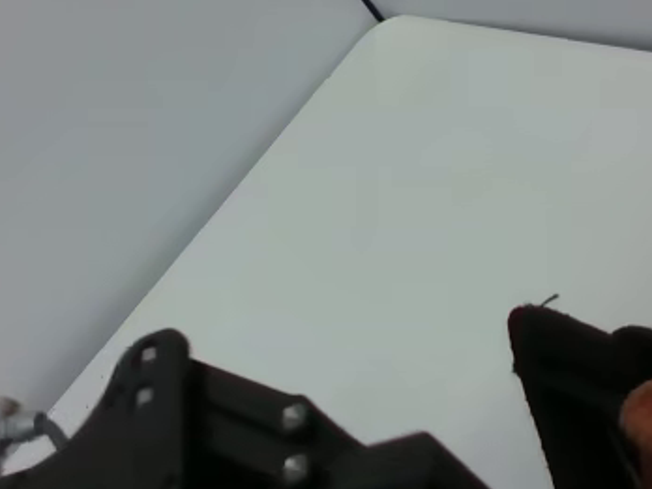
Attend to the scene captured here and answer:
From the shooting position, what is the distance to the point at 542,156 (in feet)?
1.756

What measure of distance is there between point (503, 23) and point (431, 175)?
0.118 m

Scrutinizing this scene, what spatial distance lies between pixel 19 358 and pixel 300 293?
190 mm

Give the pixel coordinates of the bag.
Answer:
[572, 388]

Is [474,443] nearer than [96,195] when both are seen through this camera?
Yes

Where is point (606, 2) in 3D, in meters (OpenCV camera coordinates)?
(0.138, -0.120, 0.557)

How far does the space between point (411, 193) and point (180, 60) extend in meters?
0.189

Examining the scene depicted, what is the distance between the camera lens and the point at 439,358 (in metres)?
0.491

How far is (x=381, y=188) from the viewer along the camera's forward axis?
605mm

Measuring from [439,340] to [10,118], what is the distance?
28.2 centimetres

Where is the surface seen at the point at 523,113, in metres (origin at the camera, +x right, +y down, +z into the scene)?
(0.100, -0.066, 0.568)

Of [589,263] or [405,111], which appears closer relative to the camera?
[589,263]

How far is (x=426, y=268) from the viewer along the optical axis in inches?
21.17

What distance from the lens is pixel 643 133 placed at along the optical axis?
501 millimetres

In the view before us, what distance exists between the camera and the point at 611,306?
0.446 metres

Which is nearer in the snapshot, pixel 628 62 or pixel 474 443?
pixel 474 443

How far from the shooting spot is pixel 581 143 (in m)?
0.523

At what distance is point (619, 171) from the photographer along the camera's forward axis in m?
0.494
